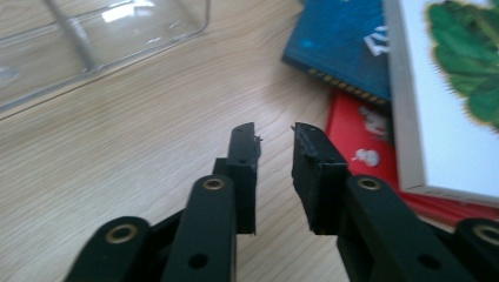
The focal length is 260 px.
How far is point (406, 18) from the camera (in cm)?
14.9
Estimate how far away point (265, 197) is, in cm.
14.3
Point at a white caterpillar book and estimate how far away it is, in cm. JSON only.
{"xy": [453, 95], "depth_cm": 13.1}
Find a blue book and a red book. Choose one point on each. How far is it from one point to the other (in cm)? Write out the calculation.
Blue book: pixel (346, 48), depth ≈ 15.4 cm
Red book: pixel (366, 146), depth ≈ 15.2 cm
Gap across the image ≈ 6.0 cm
Depth gap = 15.4 − 15.2 = 0.2 cm
Distance = √(gap across the image² + depth gap²) = √(6.0² + 0.2²) = 6.0 cm
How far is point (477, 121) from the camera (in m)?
0.126
